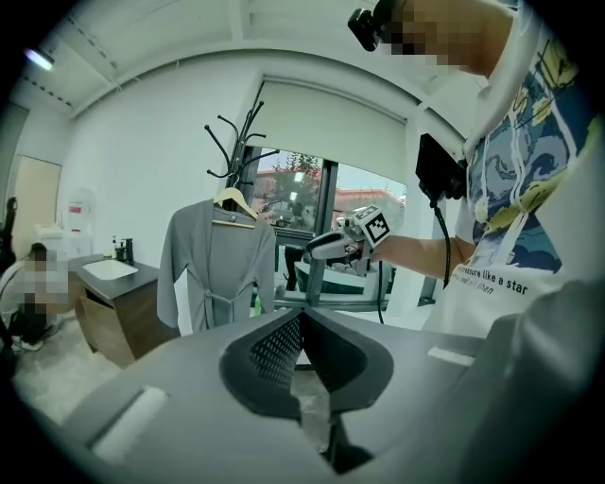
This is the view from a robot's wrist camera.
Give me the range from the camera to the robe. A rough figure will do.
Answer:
Approximately 55 cm.
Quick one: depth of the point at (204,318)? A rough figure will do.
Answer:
50 cm, roughly.
